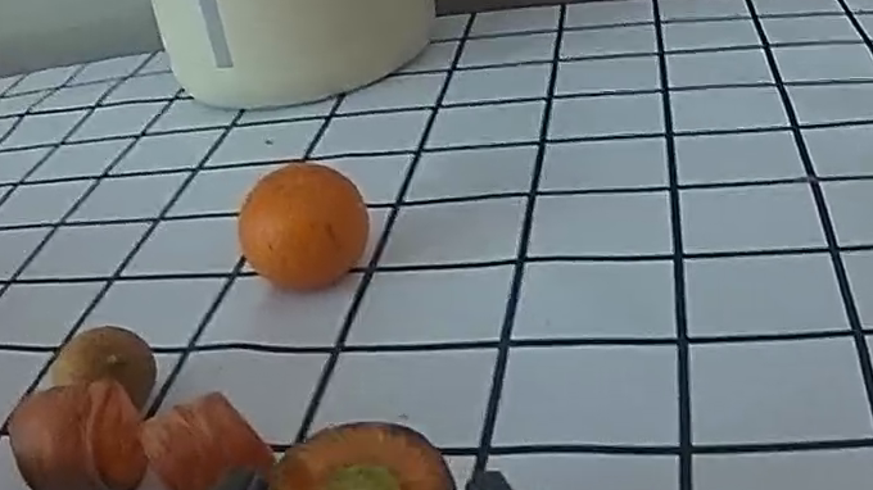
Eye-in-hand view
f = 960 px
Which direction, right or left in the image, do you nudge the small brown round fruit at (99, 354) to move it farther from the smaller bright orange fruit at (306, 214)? left
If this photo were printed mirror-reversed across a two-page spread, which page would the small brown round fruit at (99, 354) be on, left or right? right
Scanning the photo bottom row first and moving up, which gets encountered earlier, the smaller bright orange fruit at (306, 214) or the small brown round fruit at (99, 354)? the small brown round fruit
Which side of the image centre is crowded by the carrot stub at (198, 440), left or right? left
